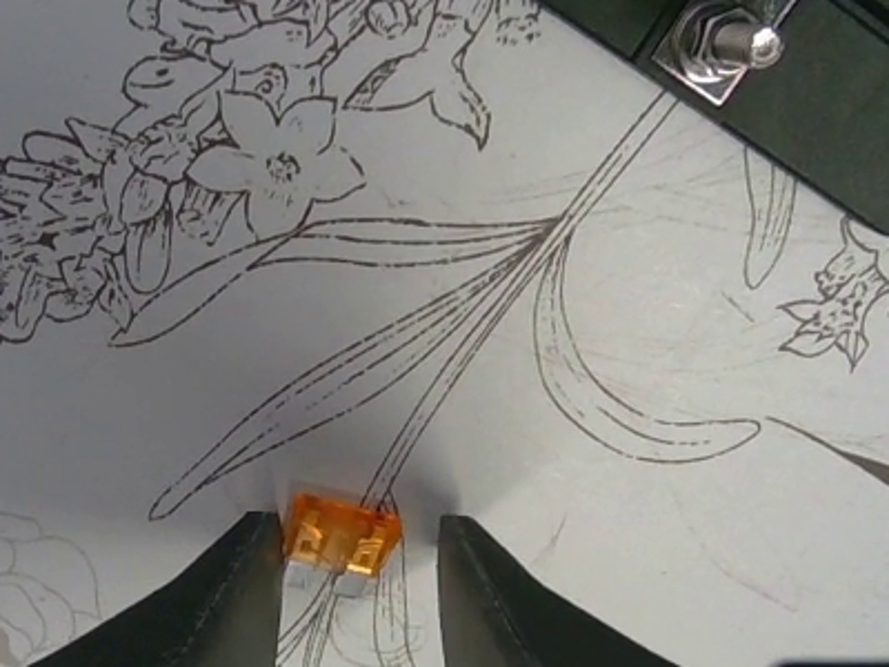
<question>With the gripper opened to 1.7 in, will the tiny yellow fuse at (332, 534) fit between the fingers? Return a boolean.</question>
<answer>True</answer>
